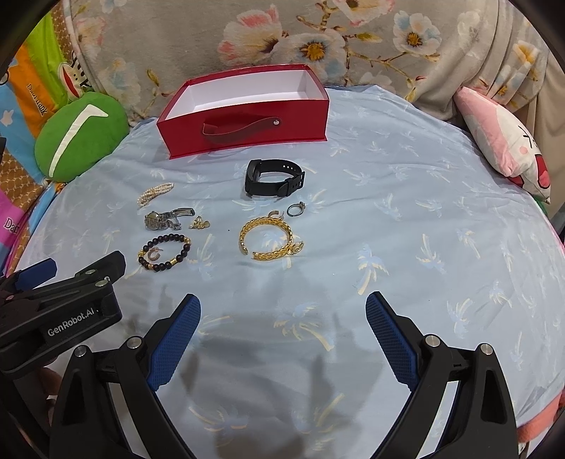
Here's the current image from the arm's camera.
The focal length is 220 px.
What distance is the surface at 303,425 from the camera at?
around 0.12 metres
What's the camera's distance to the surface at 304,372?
around 0.15 metres
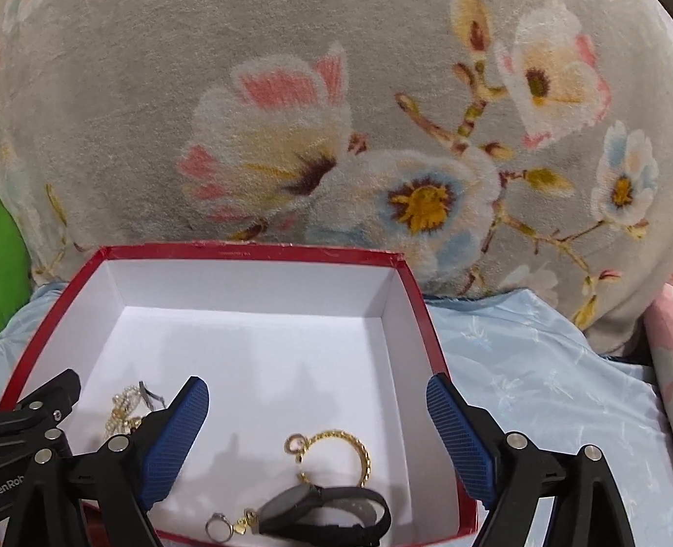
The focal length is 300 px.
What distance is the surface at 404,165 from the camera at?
around 0.28 metres
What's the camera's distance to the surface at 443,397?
around 0.09 metres
